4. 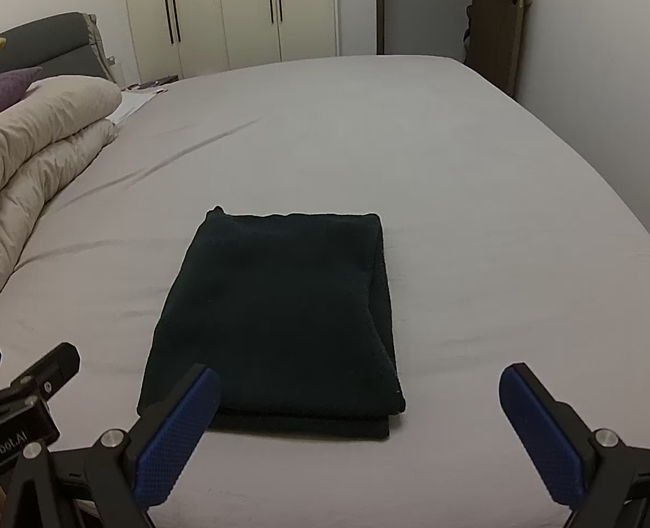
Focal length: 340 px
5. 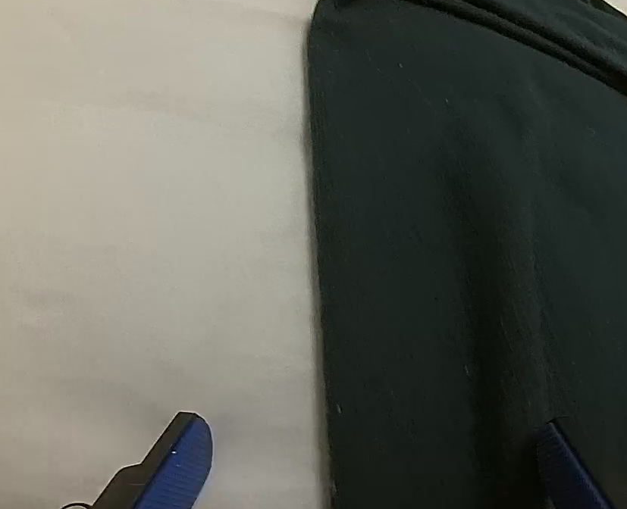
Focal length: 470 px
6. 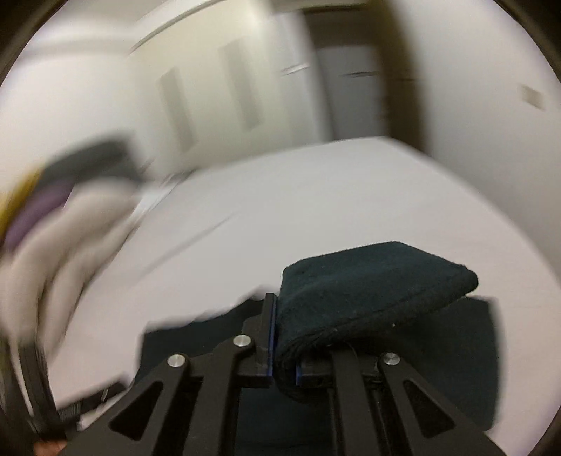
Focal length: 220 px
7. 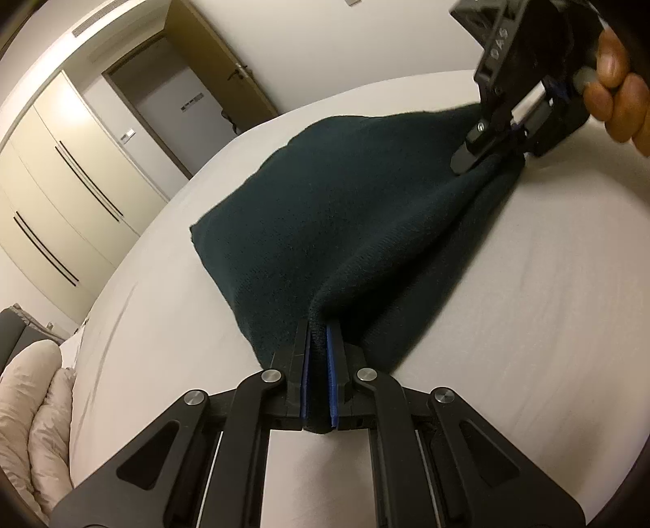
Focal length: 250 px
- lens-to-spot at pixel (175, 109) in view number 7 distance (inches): 102.8
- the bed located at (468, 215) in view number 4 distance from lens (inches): 18.0
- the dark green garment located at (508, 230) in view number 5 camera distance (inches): 6.6
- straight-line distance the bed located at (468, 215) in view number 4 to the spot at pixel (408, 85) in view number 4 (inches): 29.5
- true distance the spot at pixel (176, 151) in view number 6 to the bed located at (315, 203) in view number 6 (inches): 96.8
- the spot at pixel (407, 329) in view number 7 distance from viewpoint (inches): 4.7
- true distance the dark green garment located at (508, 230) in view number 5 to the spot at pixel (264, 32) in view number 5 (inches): 6.2
